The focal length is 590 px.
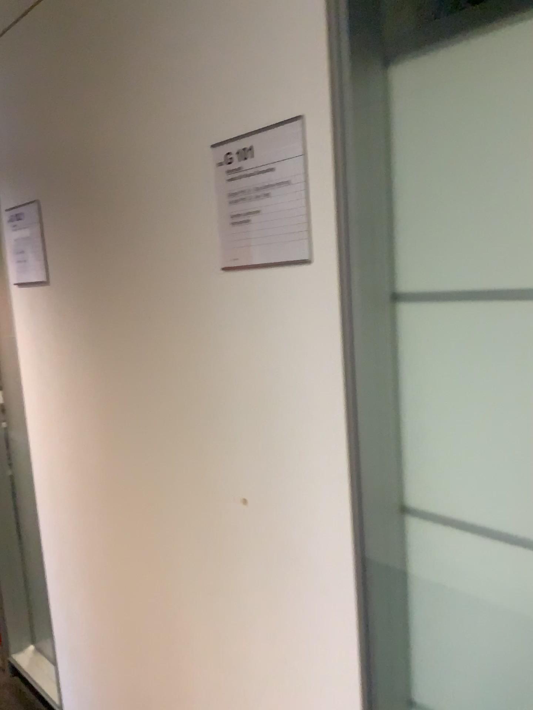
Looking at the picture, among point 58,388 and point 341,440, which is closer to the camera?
point 341,440

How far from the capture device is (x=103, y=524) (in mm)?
1549

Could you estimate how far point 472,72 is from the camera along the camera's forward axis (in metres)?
0.81

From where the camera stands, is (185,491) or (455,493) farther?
(185,491)

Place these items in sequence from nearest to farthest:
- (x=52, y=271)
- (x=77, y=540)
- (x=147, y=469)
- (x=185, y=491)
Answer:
(x=185, y=491) < (x=147, y=469) < (x=52, y=271) < (x=77, y=540)

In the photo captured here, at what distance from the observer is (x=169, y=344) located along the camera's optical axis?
1216mm

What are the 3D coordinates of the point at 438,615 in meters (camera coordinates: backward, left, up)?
(-0.96, -0.28, -0.43)

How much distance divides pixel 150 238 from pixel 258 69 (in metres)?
0.42

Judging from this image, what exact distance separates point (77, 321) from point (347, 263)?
865mm

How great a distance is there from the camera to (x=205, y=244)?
1.09 meters

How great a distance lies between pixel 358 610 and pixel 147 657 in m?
0.77

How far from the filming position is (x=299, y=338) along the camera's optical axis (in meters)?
0.95

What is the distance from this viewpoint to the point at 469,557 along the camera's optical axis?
2.99 feet

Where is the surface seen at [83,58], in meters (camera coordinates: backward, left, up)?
(-1.31, 0.40, 0.64)

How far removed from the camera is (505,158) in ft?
2.59

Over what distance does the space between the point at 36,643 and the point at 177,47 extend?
2196 mm

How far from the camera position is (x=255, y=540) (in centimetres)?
110

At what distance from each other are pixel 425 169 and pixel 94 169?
0.79 metres

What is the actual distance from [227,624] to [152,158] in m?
0.95

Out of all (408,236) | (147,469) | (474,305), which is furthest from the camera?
(147,469)

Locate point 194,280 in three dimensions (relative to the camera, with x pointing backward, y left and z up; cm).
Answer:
(-113, 13, 13)

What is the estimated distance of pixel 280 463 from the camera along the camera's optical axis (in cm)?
102

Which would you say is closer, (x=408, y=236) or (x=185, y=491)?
(x=408, y=236)
